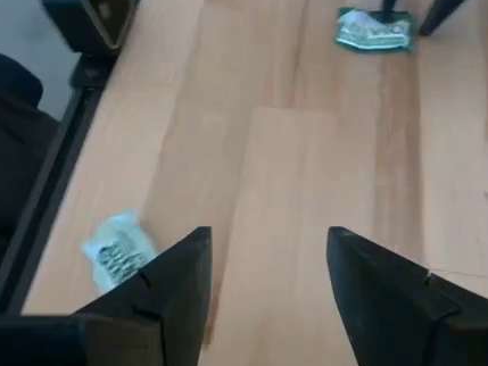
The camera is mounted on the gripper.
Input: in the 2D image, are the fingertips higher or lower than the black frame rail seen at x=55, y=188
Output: lower
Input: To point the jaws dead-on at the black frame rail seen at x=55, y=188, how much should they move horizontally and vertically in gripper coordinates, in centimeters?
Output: 11.1 cm to the left / 2.1 cm down
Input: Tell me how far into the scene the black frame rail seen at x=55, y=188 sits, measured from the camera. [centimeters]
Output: 20.5 cm
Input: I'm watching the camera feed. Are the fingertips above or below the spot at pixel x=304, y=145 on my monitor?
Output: below
